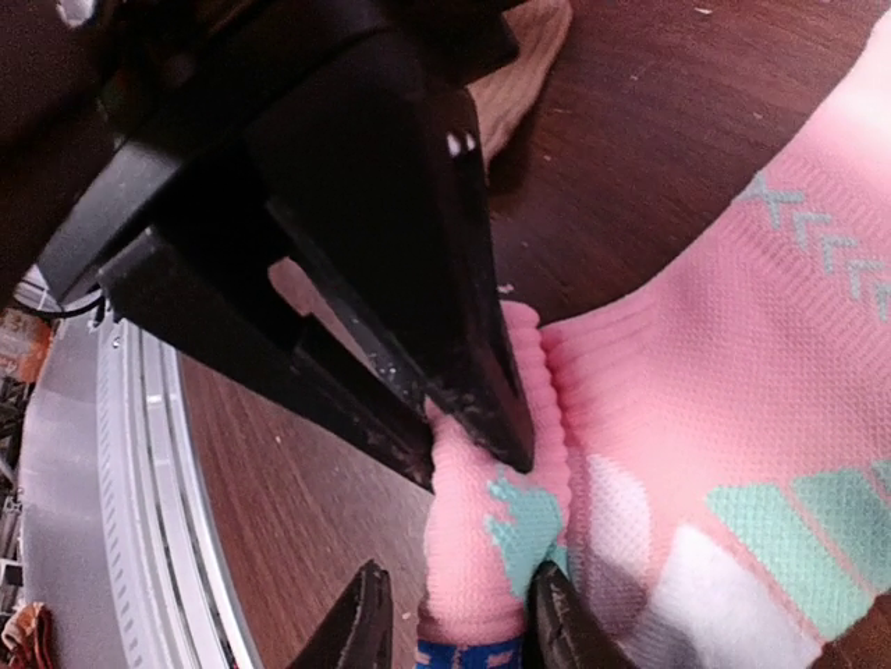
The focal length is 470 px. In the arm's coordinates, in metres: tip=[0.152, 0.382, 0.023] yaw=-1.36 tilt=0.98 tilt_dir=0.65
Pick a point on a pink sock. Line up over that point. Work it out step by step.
Pink sock: pixel (726, 393)
Going straight down, the gripper lands at: (460, 584)
Error right in the picture ≈ 0.059 m
Error up in the picture ≈ 0.033 m
Picture right, in the arm's axes = (cos(yaw), sin(yaw)) = (cos(-1.36), sin(-1.36)) = (0.209, -0.978)
Picture up, in the arm's axes = (-sin(yaw), cos(yaw)) = (0.978, 0.209)
Move = error right · picture right + error up · picture up = 0.059 · (0.209, -0.978) + 0.033 · (0.978, 0.209) = (0.045, -0.051) m
Goal = tip + move = (0.152, 0.382) + (0.045, -0.051) = (0.197, 0.331) m
Distance to move = √(0.045² + (-0.051)²) = 0.068 m
Lined up already (within 0.02 m)? 0.068 ≥ 0.02, so no
